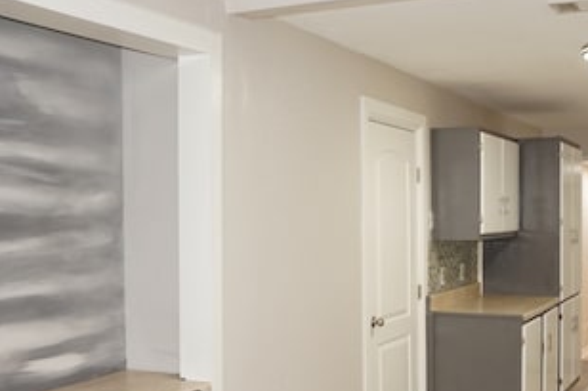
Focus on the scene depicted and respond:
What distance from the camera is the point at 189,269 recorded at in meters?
3.40

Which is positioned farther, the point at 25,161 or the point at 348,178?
the point at 348,178

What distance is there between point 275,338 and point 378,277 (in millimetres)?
1227

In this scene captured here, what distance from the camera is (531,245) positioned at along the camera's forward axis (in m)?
6.59

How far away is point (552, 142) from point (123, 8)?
4339 mm

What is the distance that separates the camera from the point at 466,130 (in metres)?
5.57

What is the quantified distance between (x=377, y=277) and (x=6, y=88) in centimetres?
244

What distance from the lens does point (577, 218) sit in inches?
280

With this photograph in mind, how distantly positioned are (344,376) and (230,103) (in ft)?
5.41

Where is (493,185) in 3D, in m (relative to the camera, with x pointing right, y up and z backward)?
(1.36, 0.06, -5.85)

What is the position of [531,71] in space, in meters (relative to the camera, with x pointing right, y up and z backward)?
(1.46, 0.76, -5.30)

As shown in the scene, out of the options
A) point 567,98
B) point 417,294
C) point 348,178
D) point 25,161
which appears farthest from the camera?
point 567,98

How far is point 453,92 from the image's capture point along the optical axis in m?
6.16

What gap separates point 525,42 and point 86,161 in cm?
233

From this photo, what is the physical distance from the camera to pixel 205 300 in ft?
11.0

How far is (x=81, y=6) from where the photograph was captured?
2.79 m

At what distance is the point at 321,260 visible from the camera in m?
4.19

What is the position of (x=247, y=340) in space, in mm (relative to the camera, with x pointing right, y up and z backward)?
(-193, -604, -3577)

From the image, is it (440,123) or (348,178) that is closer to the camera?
(348,178)

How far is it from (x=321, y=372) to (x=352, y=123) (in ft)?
4.30

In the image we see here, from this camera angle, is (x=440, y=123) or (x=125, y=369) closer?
(x=125, y=369)

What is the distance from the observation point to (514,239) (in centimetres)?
666

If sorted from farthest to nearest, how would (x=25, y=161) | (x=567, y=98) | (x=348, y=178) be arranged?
(x=567, y=98)
(x=348, y=178)
(x=25, y=161)
